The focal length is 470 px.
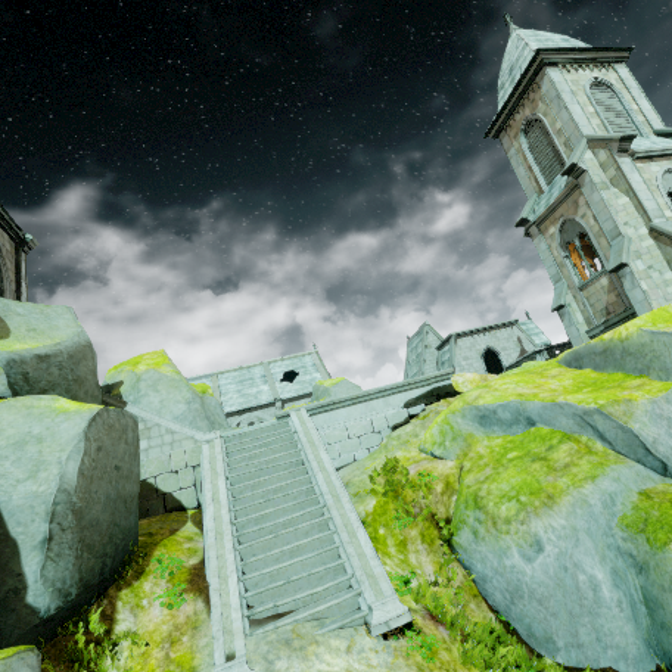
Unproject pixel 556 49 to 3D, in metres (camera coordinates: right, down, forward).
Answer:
(10.46, -13.58, 20.34)

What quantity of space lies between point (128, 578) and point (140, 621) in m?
0.98

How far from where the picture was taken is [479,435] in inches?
499

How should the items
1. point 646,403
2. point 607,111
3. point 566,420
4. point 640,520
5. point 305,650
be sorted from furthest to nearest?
point 607,111
point 566,420
point 646,403
point 640,520
point 305,650

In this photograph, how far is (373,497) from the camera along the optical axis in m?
12.0

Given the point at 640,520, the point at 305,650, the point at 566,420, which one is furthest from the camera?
the point at 566,420

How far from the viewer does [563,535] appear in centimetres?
890

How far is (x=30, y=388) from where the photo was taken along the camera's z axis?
435 inches

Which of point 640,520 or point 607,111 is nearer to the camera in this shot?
point 640,520

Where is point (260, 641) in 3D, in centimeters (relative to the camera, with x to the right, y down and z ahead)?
(-119, 499, 845)

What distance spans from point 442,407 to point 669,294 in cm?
1017

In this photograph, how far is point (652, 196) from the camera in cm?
1759

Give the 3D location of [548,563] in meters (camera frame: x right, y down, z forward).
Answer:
(3.94, 4.13, 8.76)

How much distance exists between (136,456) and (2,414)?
2.64m

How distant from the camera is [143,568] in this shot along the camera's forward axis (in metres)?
10.0

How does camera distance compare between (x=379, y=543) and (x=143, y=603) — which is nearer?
(x=143, y=603)

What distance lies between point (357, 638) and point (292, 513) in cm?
333

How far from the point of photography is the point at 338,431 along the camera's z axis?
1488cm

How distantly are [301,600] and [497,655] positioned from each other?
3468mm

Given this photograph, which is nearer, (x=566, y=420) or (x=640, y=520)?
(x=640, y=520)

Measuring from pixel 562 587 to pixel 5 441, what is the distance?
10.0 meters

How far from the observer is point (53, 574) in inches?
325

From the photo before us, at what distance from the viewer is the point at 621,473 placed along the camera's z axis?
9.58 metres
